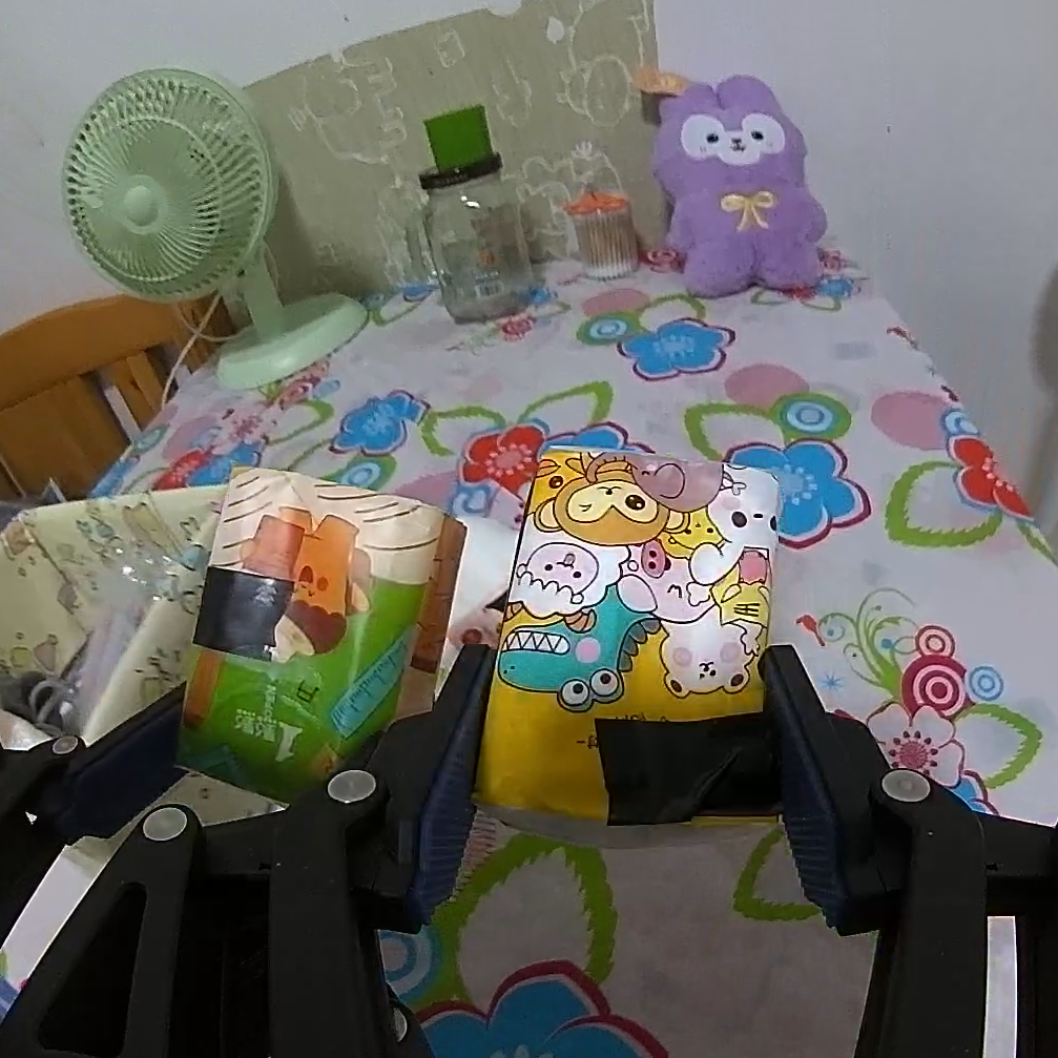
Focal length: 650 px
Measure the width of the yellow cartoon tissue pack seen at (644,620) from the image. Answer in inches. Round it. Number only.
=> 2
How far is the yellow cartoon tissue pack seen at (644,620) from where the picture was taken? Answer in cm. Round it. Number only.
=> 11
